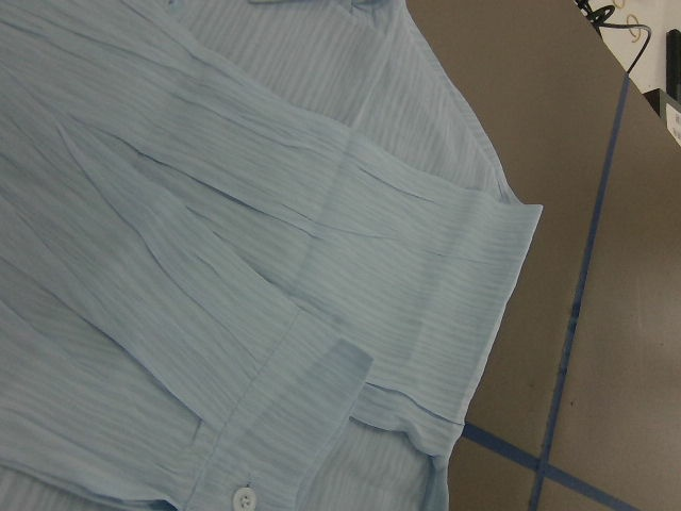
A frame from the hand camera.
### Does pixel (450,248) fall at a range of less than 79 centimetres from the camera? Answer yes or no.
yes

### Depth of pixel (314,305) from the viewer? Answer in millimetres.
268 millimetres, roughly.

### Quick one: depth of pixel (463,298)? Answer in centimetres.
Depth: 33 centimetres.

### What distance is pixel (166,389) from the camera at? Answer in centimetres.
That's 22 centimetres.

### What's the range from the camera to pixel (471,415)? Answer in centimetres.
Close to 33 centimetres.

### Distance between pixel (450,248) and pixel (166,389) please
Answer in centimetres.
Looks like 20 centimetres.

